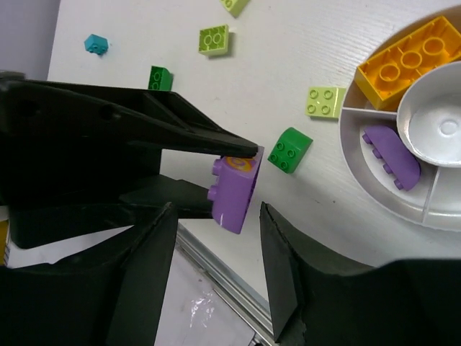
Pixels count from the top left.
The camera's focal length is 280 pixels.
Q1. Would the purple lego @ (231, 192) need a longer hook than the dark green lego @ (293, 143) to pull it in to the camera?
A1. no

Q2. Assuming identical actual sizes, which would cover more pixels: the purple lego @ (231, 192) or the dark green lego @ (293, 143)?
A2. the purple lego

